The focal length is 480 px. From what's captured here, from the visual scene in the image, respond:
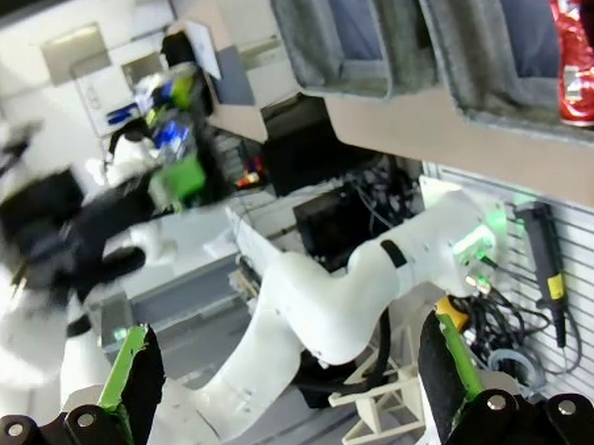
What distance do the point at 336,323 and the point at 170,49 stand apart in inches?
79.10

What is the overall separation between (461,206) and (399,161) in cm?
171.6

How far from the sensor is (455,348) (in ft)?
0.389

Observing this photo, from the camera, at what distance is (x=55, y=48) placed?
5211 millimetres

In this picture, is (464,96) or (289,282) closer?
(464,96)

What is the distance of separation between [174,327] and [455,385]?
5.543m

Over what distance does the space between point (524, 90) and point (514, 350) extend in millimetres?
597

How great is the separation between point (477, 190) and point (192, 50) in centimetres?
182.8

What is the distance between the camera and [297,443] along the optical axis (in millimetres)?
3513

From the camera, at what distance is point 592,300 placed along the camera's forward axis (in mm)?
651

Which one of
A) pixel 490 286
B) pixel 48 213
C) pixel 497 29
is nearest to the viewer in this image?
pixel 48 213

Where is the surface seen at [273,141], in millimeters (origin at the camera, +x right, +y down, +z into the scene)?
(-86, -301, 1781)

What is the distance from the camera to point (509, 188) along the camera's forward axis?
0.748m

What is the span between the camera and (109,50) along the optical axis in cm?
552.3

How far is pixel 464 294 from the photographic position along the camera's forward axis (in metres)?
0.884

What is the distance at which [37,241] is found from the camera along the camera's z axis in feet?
1.151

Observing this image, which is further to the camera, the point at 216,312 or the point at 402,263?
the point at 216,312

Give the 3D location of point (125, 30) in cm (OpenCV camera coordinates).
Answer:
(-215.5, -245.0, 556.8)

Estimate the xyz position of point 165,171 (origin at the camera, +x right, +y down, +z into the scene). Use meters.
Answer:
(-0.095, -0.037, 0.341)

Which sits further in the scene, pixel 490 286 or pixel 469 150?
pixel 490 286

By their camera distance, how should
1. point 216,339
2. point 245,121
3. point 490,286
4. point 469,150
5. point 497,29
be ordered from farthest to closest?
point 216,339, point 245,121, point 490,286, point 469,150, point 497,29

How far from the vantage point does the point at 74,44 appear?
5300 mm

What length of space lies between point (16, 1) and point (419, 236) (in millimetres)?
6048
